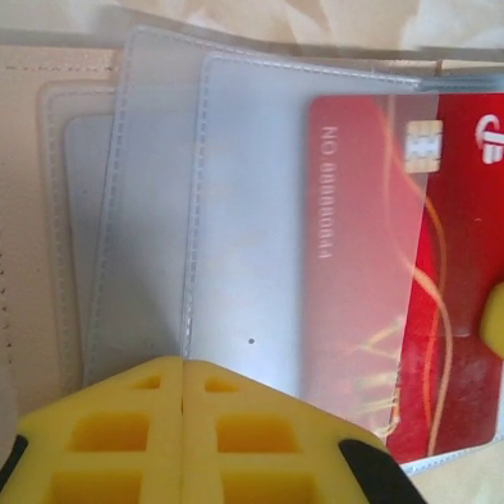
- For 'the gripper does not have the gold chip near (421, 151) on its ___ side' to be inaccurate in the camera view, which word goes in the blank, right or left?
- Right
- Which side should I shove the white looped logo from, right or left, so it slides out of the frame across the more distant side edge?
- Right
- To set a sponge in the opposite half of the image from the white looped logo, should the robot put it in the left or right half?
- Left
